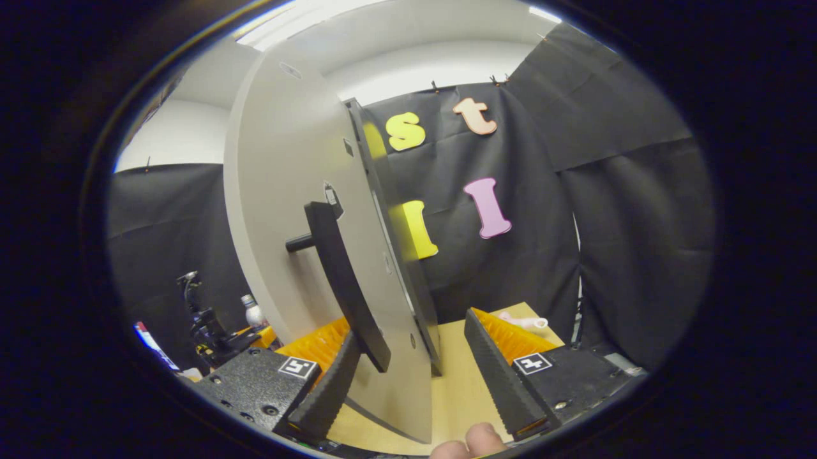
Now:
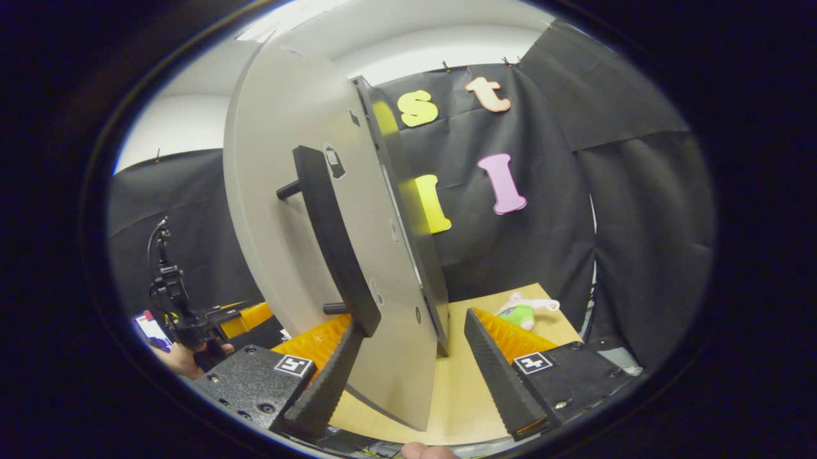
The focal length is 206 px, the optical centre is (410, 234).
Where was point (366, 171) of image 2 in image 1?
[361, 205]
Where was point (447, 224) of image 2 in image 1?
[433, 250]
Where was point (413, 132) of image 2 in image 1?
[400, 157]
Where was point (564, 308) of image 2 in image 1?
[552, 324]
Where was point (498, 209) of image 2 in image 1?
[483, 233]
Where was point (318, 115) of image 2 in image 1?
[317, 150]
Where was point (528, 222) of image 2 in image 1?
[513, 245]
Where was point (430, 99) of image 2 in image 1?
[418, 122]
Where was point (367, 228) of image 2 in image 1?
[366, 265]
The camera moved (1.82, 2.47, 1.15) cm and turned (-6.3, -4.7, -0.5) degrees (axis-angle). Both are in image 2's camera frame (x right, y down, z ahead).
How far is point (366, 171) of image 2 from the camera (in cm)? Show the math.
Match in image 1: (361, 205)
Lens distortion: too large to triangulate
Depth by eye: about 31.4 cm
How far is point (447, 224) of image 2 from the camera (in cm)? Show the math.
Match in image 1: (433, 250)
Lens distortion: small
Without the rotation = (433, 250) rotated by (6.3, 4.7, 0.5) degrees = (450, 228)
Disparity in y = 228 - 224 = 4 px, too small to triangulate
Depth by eye: about 91.3 cm
